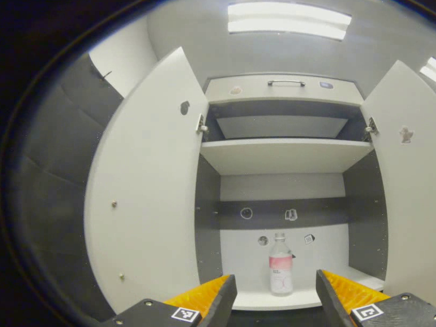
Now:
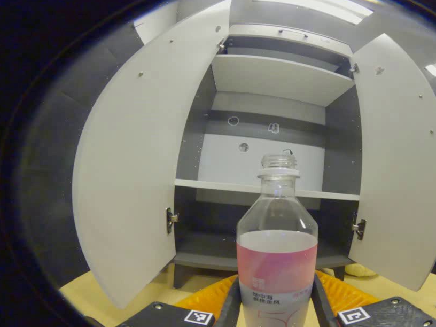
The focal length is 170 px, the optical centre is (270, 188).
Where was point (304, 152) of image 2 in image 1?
[327, 233]
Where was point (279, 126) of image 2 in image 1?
[296, 211]
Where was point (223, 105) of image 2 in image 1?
[231, 195]
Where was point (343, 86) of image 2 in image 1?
[361, 152]
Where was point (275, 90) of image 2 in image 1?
[284, 169]
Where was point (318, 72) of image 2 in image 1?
[329, 146]
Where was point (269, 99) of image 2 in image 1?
[279, 178]
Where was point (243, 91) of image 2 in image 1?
[249, 173]
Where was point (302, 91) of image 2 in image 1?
[314, 165]
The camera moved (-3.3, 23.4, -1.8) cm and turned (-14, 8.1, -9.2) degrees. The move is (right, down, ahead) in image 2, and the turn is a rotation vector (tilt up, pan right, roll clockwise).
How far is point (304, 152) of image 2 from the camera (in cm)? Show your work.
In image 1: (327, 233)
Lens distortion: too large to triangulate
Depth ≈ 68.3 cm
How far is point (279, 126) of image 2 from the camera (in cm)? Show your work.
In image 1: (296, 211)
Lens distortion: too large to triangulate
Depth ≈ 65.6 cm
